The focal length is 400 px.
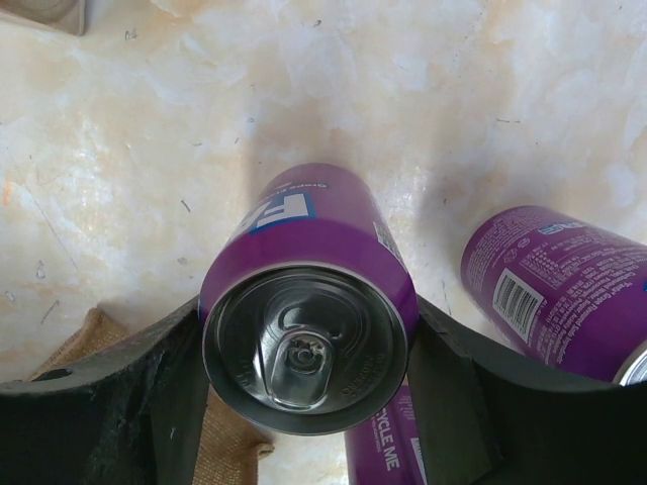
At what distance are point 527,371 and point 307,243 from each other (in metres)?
0.056

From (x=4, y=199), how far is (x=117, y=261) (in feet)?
0.208

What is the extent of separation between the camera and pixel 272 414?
0.111m

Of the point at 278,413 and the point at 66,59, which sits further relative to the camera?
the point at 66,59

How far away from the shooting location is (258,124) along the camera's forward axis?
0.642ft

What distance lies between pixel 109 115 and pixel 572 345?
217mm

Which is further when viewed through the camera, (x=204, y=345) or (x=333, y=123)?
(x=333, y=123)

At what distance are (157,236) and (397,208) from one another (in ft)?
0.425

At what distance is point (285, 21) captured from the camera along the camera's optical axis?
0.182 meters

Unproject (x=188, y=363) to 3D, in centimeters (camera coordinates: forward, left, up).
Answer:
(10.6, 3.6, -3.2)

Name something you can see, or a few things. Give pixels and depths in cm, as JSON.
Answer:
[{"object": "upright purple aluminium can", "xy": [313, 227], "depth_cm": 10.6}]

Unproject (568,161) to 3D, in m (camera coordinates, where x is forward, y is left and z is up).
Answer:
(0.205, -0.128, 0.044)

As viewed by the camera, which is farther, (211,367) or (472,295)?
(472,295)

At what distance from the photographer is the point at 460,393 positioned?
0.270ft

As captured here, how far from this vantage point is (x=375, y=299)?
10.2 centimetres

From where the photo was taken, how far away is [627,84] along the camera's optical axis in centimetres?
19.4

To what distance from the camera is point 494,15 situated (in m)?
0.183

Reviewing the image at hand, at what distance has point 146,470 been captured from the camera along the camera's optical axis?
0.081 m
